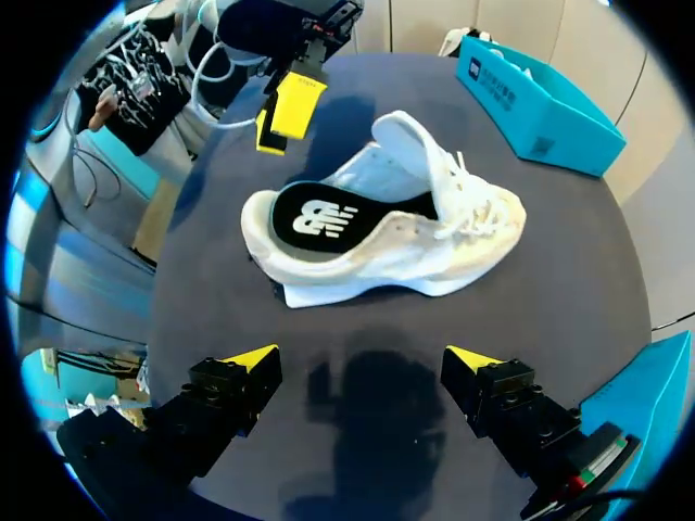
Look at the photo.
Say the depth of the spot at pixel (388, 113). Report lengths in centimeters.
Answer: 35.4 cm.
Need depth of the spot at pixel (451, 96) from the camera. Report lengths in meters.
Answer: 0.380 m.
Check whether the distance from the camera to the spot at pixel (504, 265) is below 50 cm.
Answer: Yep.
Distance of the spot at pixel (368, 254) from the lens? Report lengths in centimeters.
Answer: 15.8 cm.
